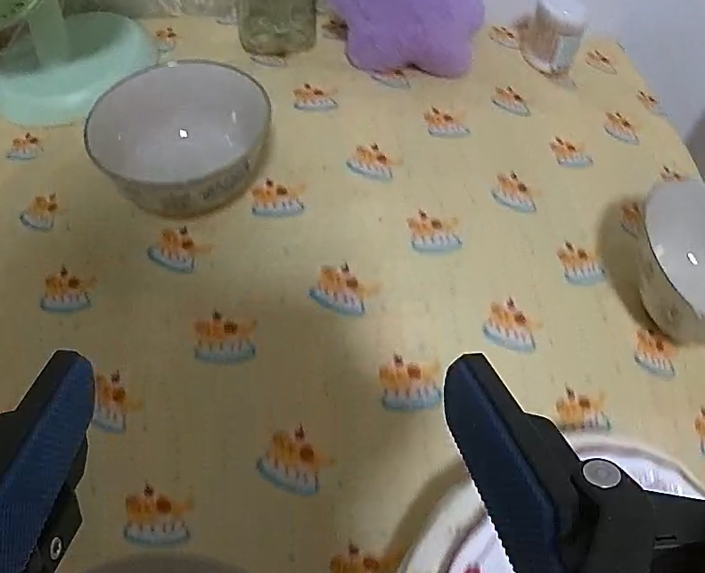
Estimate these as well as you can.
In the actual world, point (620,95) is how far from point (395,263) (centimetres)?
About 33.6 cm.
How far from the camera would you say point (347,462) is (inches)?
About 11.8 in.
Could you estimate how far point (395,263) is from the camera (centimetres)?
About 37.2 cm.
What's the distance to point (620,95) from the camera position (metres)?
About 0.502 m.
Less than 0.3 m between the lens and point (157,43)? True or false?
False.
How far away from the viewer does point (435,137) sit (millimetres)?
About 441 mm.
